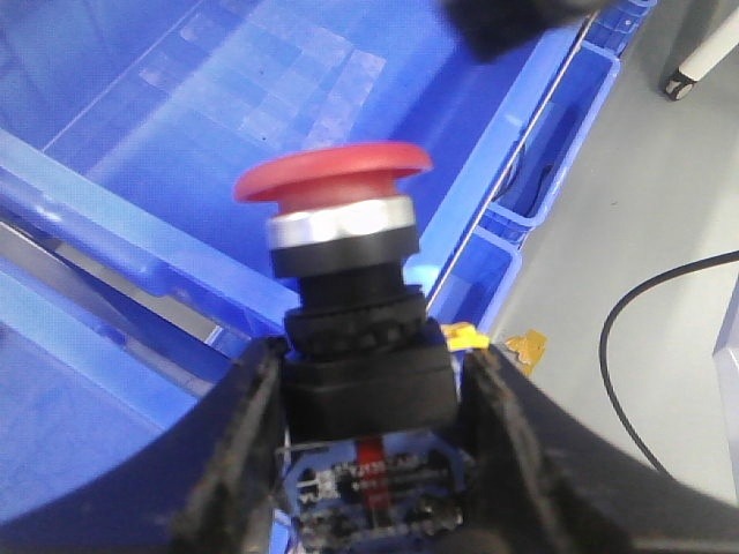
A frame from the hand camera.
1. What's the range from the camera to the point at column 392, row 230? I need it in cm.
Roughly 11.1 cm.
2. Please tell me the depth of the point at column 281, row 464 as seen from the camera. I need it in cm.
Roughly 11.1 cm.
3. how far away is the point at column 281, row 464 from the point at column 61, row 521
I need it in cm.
Roughly 5.3 cm.
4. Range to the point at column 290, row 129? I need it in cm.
Roughly 49.2 cm.
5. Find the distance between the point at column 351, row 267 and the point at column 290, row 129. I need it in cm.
Roughly 40.5 cm.
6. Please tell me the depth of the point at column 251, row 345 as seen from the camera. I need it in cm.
Roughly 12.2 cm.
